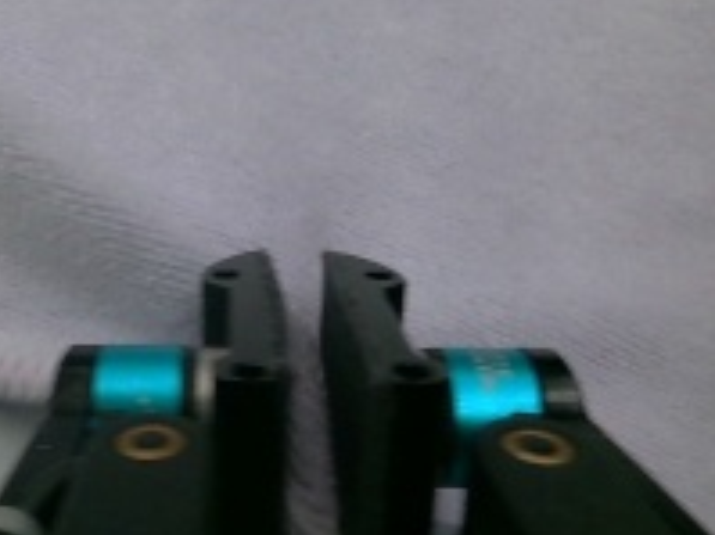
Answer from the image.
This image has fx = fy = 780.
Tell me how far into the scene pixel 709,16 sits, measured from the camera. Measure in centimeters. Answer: 16.6 cm.
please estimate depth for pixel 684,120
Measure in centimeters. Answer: 15.1 cm.
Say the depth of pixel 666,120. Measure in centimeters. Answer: 15.0 cm.
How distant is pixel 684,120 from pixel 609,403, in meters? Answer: 0.064 m.
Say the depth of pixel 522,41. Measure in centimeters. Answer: 15.9 cm.
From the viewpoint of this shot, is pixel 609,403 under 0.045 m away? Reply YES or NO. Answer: NO.
